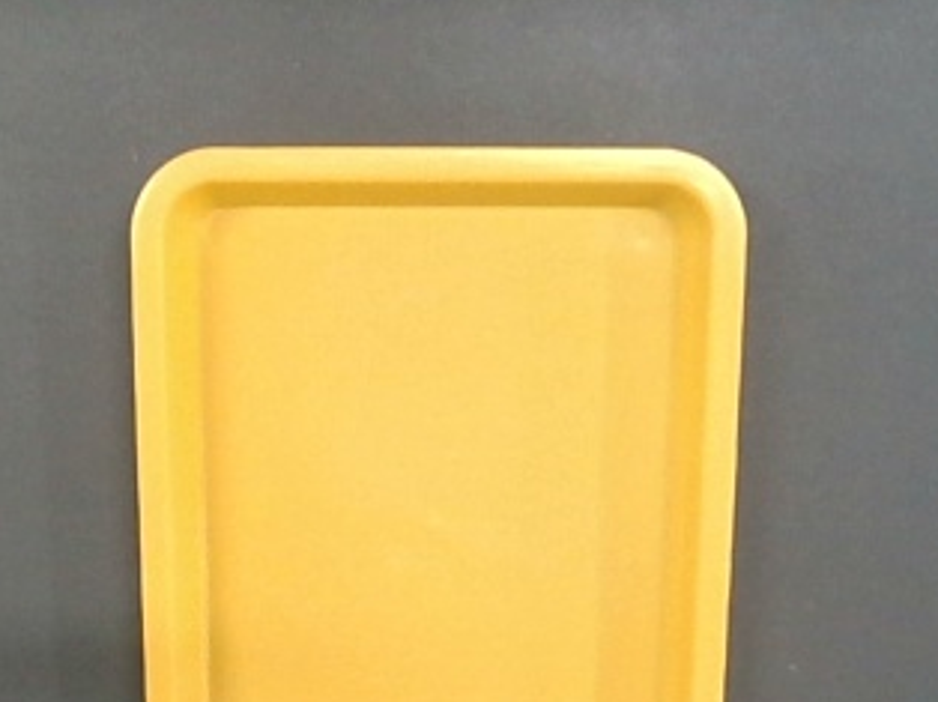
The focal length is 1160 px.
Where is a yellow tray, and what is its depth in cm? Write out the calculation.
Position in the image: (437, 374)
Edges: (141, 513), (730, 513)
Size in pixels = 730 - 141 = 589 px
Actual size ~ 26.3 cm
Distance = focal length * actual size / size in pixels = 1160 * 26.3 / 589 = 51.8 cm
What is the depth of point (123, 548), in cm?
55.7
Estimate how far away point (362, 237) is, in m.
0.526
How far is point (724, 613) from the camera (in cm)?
52.1
